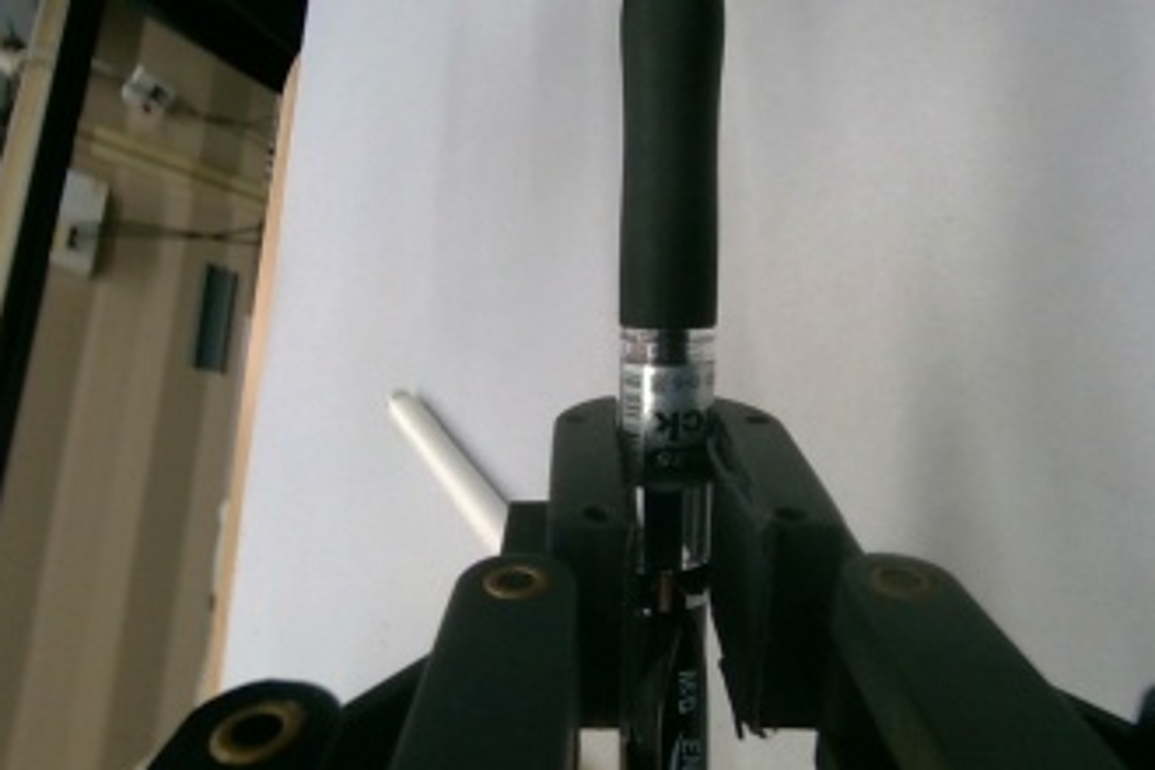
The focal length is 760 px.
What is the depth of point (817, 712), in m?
0.079
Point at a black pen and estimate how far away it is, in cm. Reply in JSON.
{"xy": [666, 225], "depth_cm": 8.7}
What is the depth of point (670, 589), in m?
0.091
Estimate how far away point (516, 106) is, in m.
0.281
